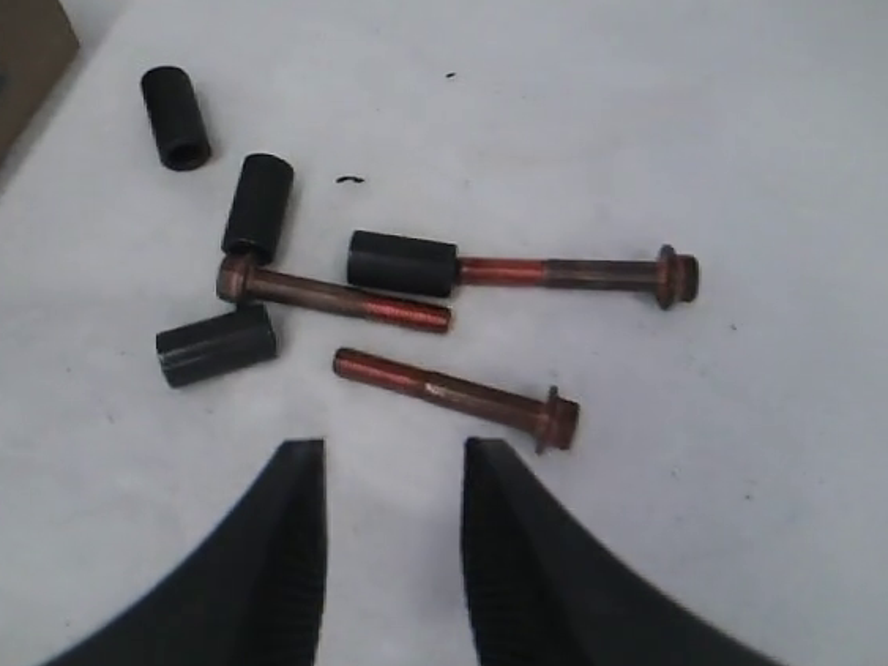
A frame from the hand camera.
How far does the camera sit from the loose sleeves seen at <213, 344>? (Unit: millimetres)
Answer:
about 230 millimetres
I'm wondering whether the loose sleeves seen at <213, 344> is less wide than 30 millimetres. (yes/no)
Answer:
yes
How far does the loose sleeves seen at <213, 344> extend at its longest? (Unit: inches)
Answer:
about 1.3 inches
